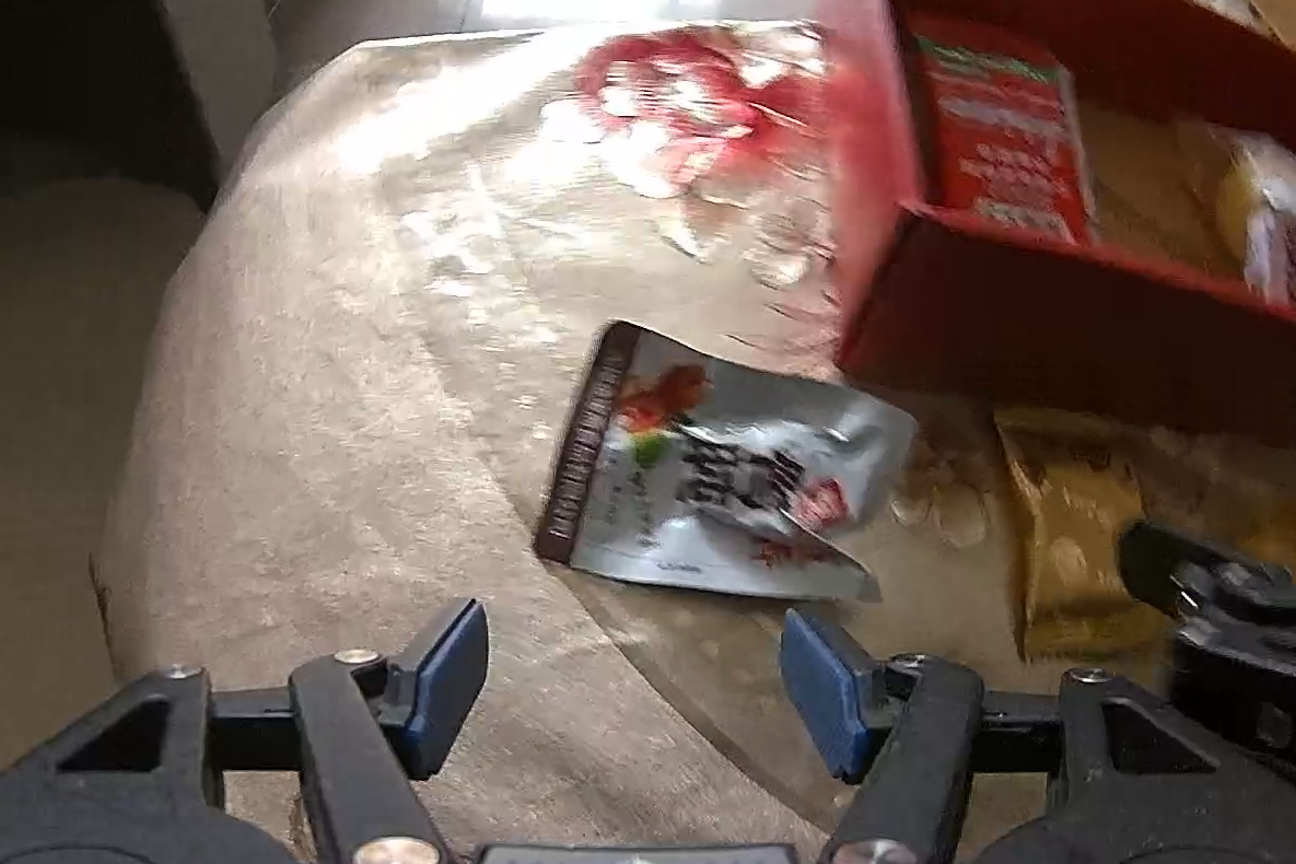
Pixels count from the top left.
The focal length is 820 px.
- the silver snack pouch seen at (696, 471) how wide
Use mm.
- I'd say 77 millimeters.
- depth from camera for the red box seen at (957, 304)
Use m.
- Its depth is about 0.189 meters.
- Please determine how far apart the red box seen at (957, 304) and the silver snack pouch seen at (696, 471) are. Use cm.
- approx 7.7 centimeters
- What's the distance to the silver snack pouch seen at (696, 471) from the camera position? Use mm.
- It's roughly 197 millimeters from the lens.
